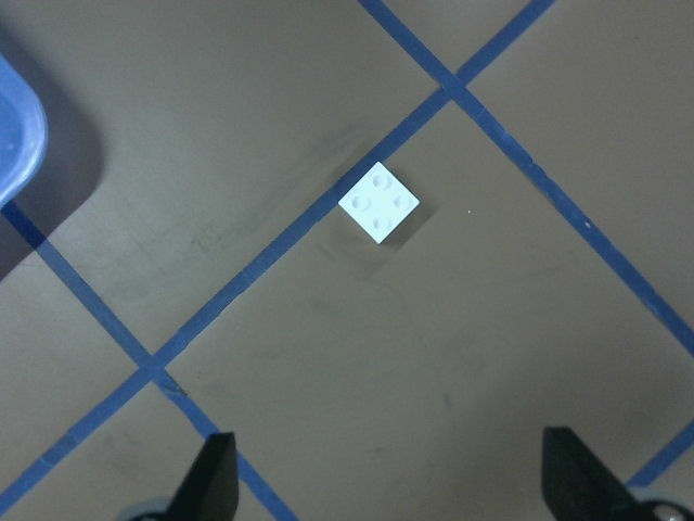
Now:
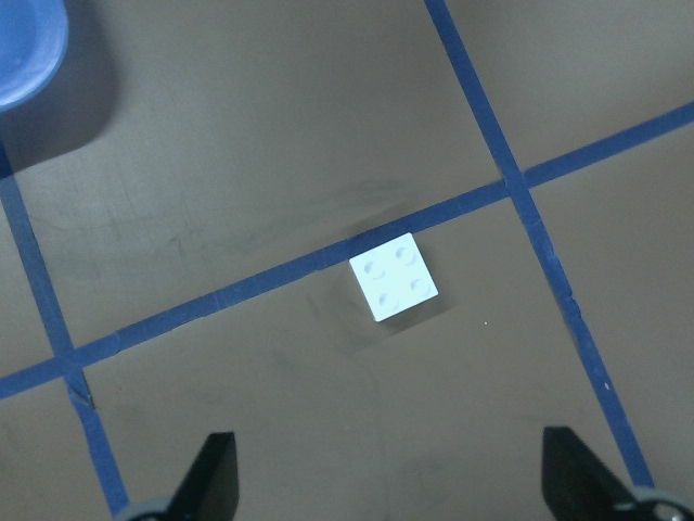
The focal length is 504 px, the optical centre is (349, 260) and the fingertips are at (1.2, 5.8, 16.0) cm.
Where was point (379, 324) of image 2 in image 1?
[382, 245]
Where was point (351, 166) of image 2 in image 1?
[312, 125]
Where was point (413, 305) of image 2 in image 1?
[403, 219]
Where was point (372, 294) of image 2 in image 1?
[367, 223]
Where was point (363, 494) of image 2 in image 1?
[420, 383]
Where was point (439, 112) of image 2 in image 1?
[367, 51]
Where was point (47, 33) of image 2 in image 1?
[27, 114]
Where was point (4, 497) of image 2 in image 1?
[145, 487]
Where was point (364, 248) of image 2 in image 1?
[347, 188]
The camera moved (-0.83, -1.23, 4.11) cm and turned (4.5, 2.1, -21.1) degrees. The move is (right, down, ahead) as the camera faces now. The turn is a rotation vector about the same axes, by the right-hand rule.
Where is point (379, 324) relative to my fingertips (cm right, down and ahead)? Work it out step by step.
Same point in image 1: (382, 245)
Lens distortion: small
Corrected for the turn = (382, 245) rotated by (-4.5, -2.1, 21.1) degrees = (360, 293)
Shift in y = 293 − 324 = -31 px
Pixels from centre = 293 − 260 = 33 px
Depth = (focal length × move down − pixels from centre × move ahead) / shift = (504 × (-1.23) − 33 × 4.11) / (-31) = (-619.92 − 135.63) / (-31) = -755.55 / (-31) = 24.4 cm
Right of the camera = (x − centre x) × depth / focal length = (379 − 349) × 24.4 / 504 = 1.5 cm
Down from the camera = (y − centre y) × depth / focal length = (324 − 260) × 24.4 / 504 = 3.1 cm
From the fingertips = (right, down, depth) − fingertips = (1.5, 3.1, 24.4) − (1.2, 5.8, 16.0) = (0.3, -2.7, 8.4) cm
Is that point where the fingertips would close? no
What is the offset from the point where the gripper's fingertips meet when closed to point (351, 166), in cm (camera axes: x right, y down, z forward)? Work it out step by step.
Same point in image 1: (312, 125)
Lens distortion: small, but there's too little parallax to triangulate reliably
Estimated depth ≈ 25.7 cm
Right of the camera = (x − centre x) × depth / focal length = (351 − 349) × 25.7 / 504 = 0.1 cm
Down from the camera = (y − centre y) × depth / focal length = (166 − 260) × 25.7 / 504 = -4.8 cm
From the fingertips = (right, down, depth) − fingertips = (0.1, -4.8, 25.7) − (1.2, 5.8, 16.0) = (-1.1, -10.6, 9.7) cm
Is that point where the fingertips would close? no
